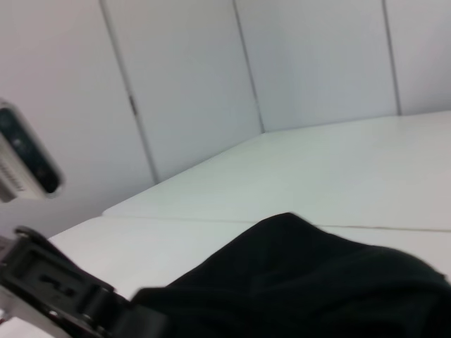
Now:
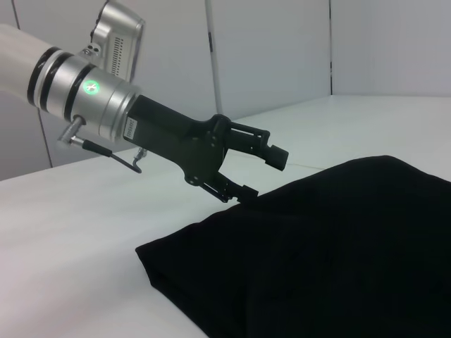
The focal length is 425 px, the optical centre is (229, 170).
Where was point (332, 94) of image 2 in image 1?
[263, 131]
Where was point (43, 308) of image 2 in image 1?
out of view
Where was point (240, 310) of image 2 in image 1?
out of view
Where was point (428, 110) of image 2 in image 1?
[353, 134]
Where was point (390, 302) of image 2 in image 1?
out of view
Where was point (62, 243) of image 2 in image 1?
out of view
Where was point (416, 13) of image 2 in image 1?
[323, 44]
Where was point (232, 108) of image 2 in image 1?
[169, 164]
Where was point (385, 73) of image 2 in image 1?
[308, 103]
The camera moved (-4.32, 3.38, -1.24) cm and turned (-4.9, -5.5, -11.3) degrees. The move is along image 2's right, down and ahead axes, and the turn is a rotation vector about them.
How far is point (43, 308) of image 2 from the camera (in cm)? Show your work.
Same point in image 1: out of view, so can't triangulate
Estimated depth ≈ 33.6 cm
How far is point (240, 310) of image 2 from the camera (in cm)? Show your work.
Same point in image 1: out of view, so can't triangulate
Estimated depth ≈ 30.1 cm
